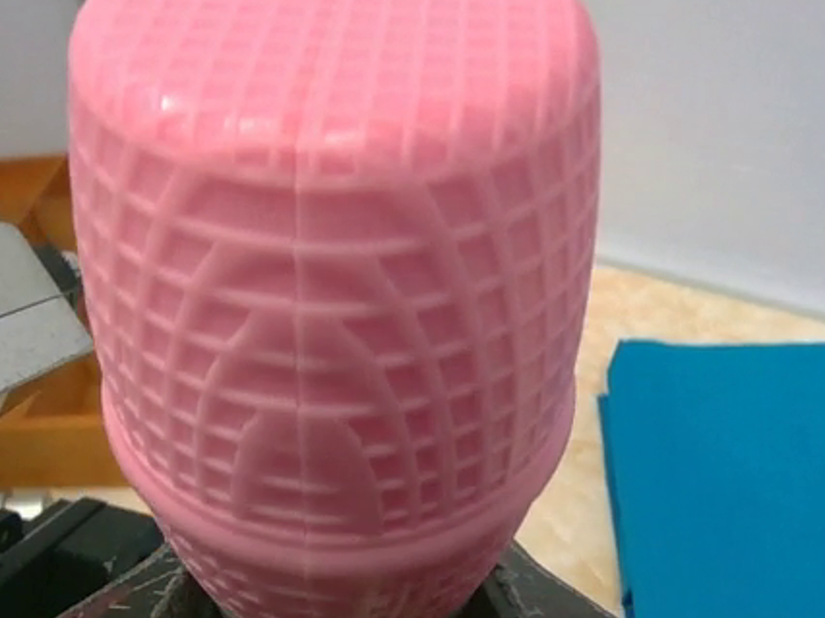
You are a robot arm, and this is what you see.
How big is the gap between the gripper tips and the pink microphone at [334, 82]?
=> Approximately 10.2 cm.
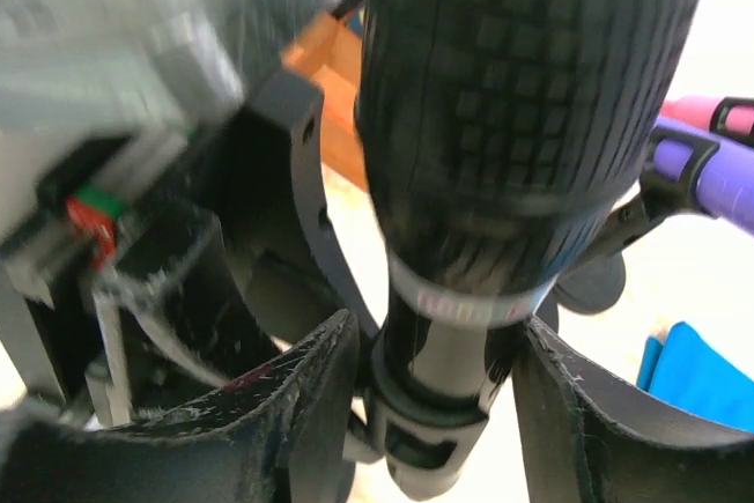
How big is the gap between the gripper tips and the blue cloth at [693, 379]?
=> Approximately 39.7 cm.
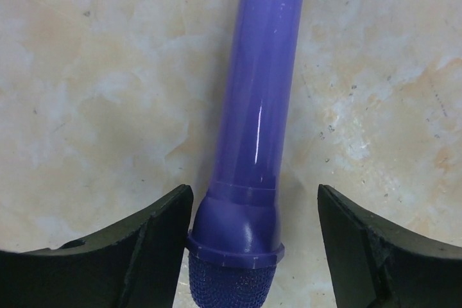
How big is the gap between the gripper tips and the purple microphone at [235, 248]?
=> Approximately 3.8 cm.
